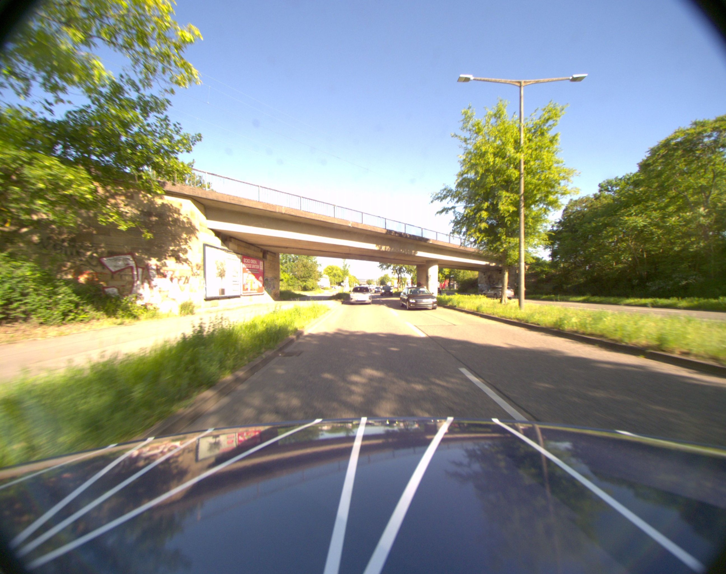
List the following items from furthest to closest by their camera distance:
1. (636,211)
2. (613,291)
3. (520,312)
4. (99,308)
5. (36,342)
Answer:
(613,291)
(636,211)
(520,312)
(99,308)
(36,342)

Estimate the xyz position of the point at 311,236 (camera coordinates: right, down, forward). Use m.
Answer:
(-3.58, -3.56, 17.07)

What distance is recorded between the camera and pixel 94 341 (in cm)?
701

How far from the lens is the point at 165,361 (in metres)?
3.98

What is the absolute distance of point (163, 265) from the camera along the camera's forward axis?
11.1m

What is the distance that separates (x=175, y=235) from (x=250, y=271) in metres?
6.53

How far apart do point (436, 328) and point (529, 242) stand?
8794 mm

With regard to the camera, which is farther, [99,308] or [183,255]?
[183,255]

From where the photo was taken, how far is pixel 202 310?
41.7ft

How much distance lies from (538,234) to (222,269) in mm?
17930

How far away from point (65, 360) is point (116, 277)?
6.36m

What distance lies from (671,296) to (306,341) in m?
32.0

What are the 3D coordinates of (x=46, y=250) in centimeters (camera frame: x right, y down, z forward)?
(-1115, -139, 894)

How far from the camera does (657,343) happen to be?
496 centimetres

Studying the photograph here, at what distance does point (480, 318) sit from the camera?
12.2 meters

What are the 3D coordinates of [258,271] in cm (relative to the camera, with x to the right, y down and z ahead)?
(-792, -139, 1901)

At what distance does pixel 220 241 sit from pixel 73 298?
684 centimetres

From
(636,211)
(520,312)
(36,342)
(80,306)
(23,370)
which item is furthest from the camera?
(636,211)

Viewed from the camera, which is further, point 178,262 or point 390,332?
point 178,262

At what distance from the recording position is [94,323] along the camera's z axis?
8376 mm

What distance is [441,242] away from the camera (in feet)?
86.0

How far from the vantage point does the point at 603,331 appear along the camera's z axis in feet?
23.0
